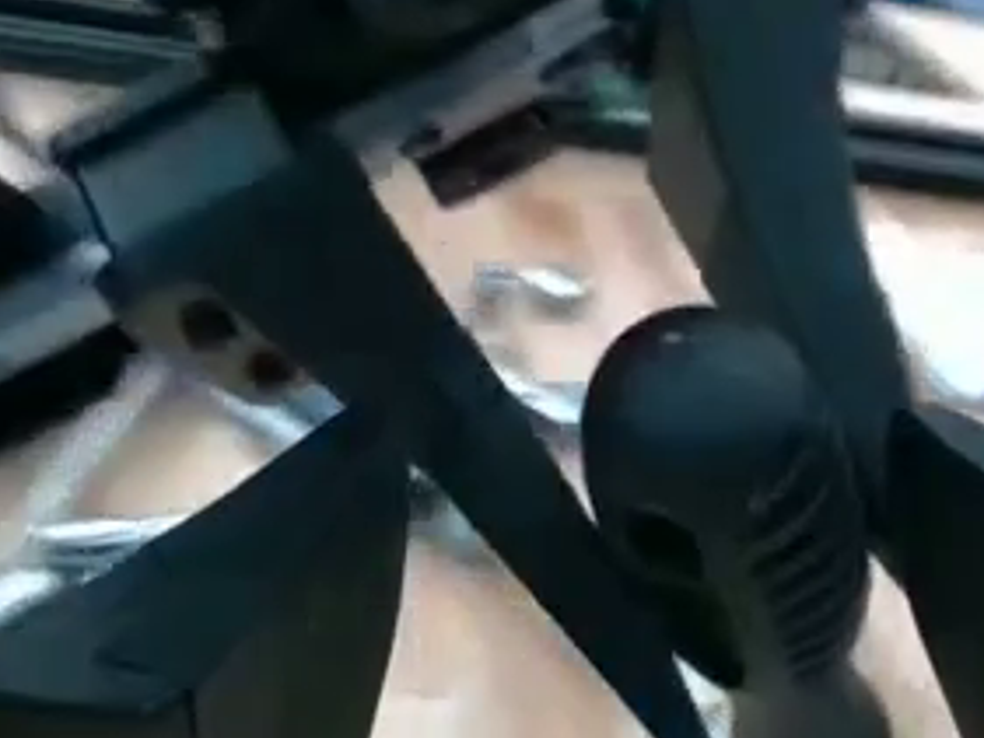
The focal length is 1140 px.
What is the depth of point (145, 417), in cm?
34.3
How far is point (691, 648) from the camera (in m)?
0.11
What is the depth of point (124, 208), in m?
0.12
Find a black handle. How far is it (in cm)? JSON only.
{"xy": [737, 515], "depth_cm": 9.1}
